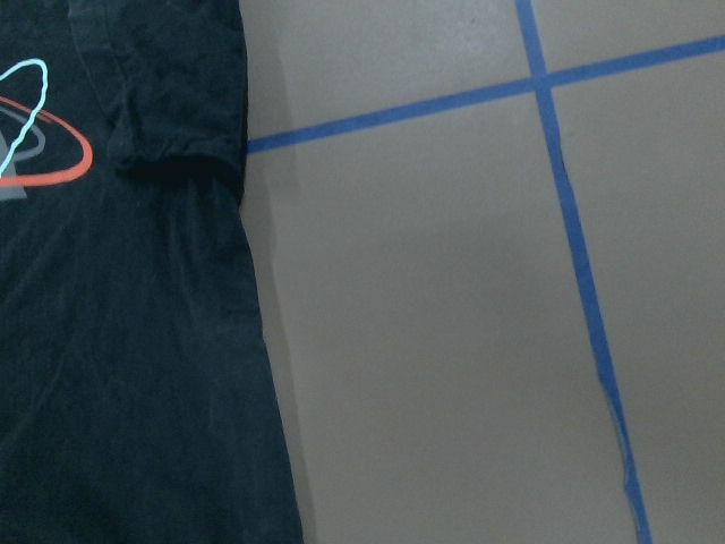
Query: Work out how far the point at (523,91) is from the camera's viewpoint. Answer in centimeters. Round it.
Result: Roughly 34 centimeters
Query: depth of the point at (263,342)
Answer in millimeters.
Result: Roughly 338 millimeters
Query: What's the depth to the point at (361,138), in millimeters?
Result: Roughly 348 millimeters
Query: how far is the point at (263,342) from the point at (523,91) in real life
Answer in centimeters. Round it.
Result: Roughly 23 centimeters
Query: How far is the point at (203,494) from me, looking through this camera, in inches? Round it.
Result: Roughly 13 inches
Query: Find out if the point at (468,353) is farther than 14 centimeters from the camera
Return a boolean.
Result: True
